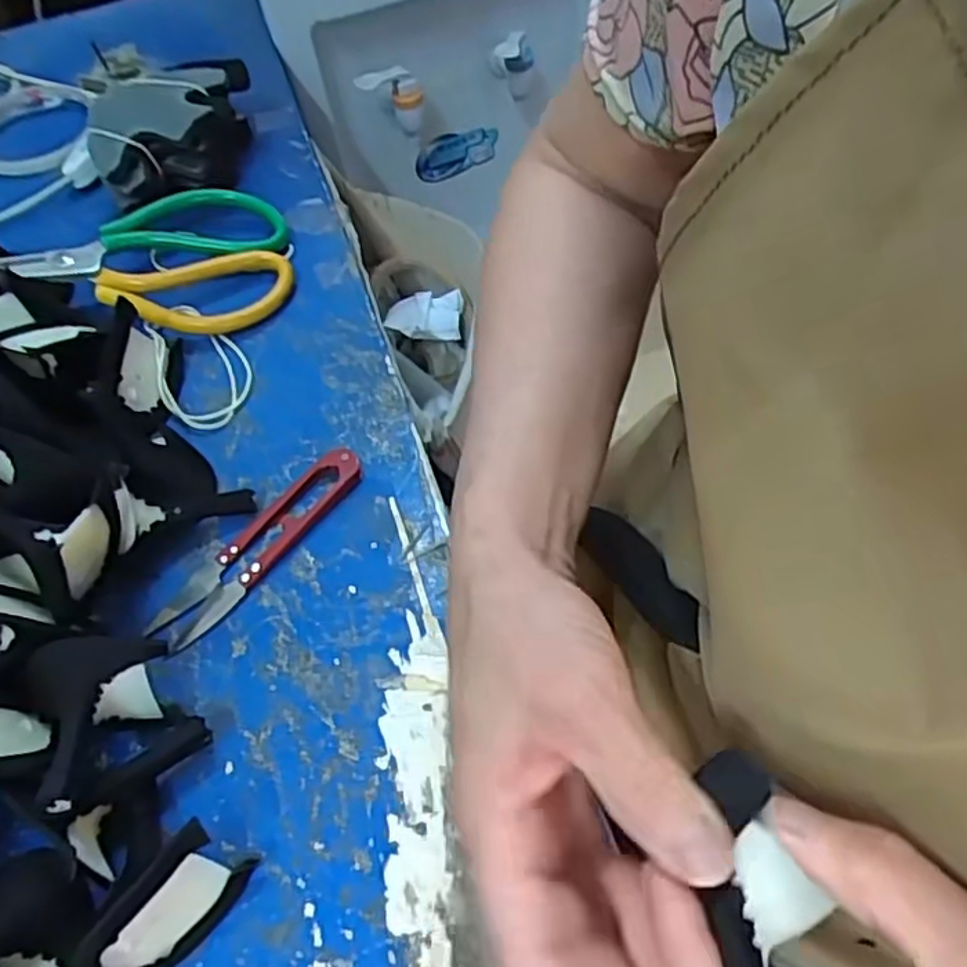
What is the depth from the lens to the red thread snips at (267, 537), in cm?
35.1
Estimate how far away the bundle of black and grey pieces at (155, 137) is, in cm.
48.1
